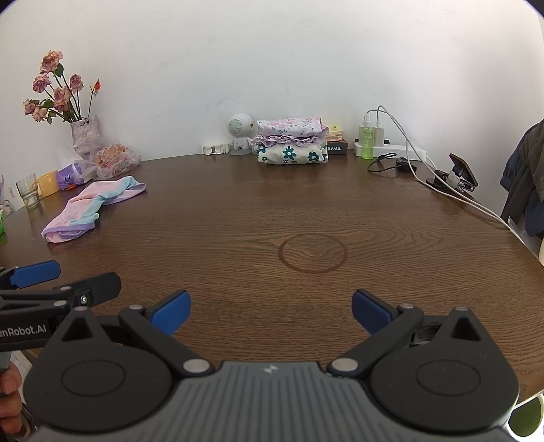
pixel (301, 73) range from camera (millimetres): 682
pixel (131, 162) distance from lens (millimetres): 764
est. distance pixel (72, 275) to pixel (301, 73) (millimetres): 783
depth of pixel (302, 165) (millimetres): 604
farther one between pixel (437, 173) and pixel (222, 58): pixel (222, 58)
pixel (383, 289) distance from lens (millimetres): 219
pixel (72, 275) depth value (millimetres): 260
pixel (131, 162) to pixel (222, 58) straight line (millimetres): 468
